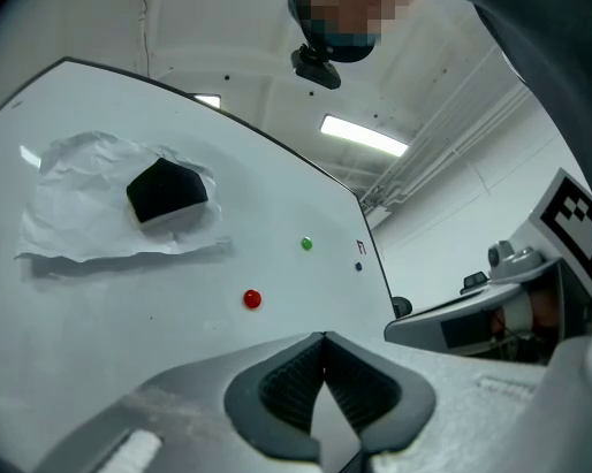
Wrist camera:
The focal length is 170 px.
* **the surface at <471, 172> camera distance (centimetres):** 191.3
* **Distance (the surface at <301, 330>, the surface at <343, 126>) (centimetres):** 191.9
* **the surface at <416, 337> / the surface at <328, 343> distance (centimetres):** 6.0
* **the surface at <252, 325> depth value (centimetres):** 24.7
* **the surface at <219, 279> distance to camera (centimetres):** 24.9
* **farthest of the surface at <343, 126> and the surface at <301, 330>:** surface at <343, 126>
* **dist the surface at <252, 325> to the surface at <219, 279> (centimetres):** 8.6
